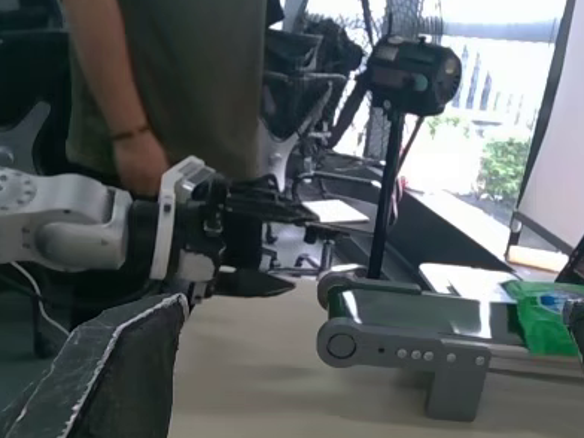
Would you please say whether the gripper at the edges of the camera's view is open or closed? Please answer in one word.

Open

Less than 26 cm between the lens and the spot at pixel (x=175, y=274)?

No.

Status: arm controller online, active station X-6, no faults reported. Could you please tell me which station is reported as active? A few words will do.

Station X-6

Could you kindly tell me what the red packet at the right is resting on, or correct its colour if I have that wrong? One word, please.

Green

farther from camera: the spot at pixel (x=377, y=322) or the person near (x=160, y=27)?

The person near (x=160, y=27).

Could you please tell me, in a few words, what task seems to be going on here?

Handling an item on a conveyor belt

